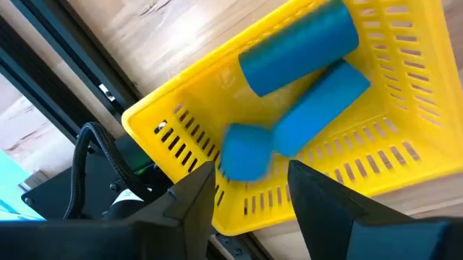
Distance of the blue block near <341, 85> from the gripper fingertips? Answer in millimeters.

80 mm.

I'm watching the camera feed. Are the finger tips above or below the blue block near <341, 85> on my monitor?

Below.

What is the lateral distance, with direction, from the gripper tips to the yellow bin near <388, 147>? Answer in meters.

Right by 0.088 m.

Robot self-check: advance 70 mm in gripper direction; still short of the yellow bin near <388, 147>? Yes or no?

No.

